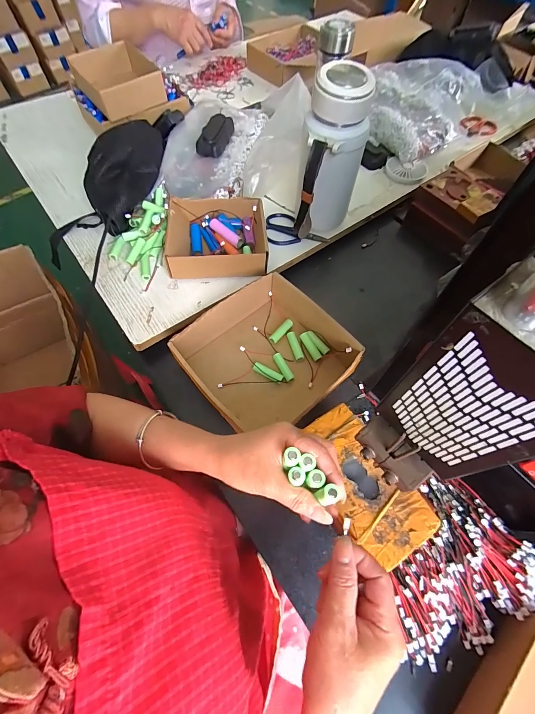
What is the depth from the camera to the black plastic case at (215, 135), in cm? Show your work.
Opposite edges: (224, 114), (204, 157)
True size parallel to the image plane ≈ 9.3 cm
Size in the image = √((224 - 204)² + (157 - 114)²) = 47 px
Focal length ≈ 310 px
Depth = focal length × true size / size in the image = 310 × 9.3 / 47 = 61.3 cm
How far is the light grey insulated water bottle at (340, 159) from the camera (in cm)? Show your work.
Opposite edges: (347, 59), (320, 235)
True size parallel to the image plane ≈ 27.8 cm
Size in the image = √((347 - 320)² + (235 - 59)²) = 178 px
Depth = focal length × true size / size in the image = 310 × 27.8 / 178 = 48.4 cm
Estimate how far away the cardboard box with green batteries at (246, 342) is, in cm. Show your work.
Opposite edges: (209, 402), (319, 306)
True size parallel to the image plane ≈ 22.2 cm
Size in the image = √((319 - 209)² + (402 - 306)²) = 146 px
Depth = focal length × true size / size in the image = 310 × 22.2 / 146 = 47.1 cm
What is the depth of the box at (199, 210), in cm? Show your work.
Opposite edges: (164, 243), (268, 243)
True size parallel to the image plane ≈ 17.8 cm
Size in the image = 268 - 164 = 104 px
Depth = focal length × true size / size in the image = 310 × 17.8 / 104 = 53.1 cm
